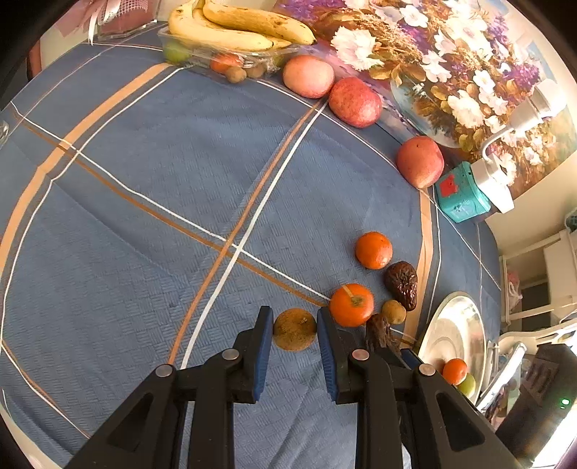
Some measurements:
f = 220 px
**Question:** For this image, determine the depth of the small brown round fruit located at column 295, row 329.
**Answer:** About 4.4 inches from the camera.

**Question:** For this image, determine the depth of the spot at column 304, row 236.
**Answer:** About 7.6 inches from the camera.

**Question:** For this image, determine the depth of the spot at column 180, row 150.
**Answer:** About 6.6 inches from the camera.

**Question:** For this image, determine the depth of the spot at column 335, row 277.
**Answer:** About 7.6 inches from the camera.

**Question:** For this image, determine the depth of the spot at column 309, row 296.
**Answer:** About 7.1 inches from the camera.

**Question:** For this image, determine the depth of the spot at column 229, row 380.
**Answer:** About 2.6 inches from the camera.

